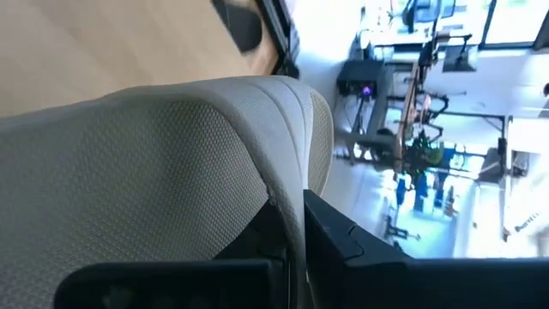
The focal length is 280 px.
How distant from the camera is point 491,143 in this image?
4.112 m

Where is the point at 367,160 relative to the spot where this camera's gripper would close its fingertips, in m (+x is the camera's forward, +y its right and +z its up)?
(3.862, 1.315, -0.074)

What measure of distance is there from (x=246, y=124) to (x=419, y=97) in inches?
165.14

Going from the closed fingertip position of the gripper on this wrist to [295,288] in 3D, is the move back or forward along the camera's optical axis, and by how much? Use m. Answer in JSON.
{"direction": "back", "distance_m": 0.031}

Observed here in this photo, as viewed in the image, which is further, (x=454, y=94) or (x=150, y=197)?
(x=454, y=94)

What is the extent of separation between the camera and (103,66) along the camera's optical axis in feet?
1.047

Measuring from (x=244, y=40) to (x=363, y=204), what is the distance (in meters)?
4.404

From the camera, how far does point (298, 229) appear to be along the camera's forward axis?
79 mm

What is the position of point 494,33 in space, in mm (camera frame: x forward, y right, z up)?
(3891, 3095, 1701)

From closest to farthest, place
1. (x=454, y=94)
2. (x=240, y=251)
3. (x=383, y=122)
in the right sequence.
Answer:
(x=240, y=251)
(x=383, y=122)
(x=454, y=94)

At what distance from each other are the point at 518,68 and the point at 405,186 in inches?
87.52

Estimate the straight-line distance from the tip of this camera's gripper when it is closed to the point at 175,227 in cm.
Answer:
5.0

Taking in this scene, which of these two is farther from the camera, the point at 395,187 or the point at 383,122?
the point at 395,187

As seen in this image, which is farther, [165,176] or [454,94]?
[454,94]

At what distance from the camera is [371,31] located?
169.42 inches

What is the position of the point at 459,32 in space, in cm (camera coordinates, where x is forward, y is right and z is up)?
(405.3, 270.9, 178.4)

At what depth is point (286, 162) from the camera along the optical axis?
0.304 feet

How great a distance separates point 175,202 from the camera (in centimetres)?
10.9

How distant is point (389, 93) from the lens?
12.263 feet

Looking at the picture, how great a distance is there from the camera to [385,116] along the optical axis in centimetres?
373.9

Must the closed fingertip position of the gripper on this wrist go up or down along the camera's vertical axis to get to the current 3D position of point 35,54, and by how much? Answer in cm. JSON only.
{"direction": "up", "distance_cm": 11.4}

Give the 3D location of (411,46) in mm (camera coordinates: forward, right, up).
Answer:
(4275, 2110, 1651)

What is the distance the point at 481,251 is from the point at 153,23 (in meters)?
5.089

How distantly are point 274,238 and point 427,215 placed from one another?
4.944 m

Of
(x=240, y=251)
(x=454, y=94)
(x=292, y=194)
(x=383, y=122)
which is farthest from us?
(x=454, y=94)

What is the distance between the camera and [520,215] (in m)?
3.996

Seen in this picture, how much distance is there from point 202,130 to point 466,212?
4.998 meters
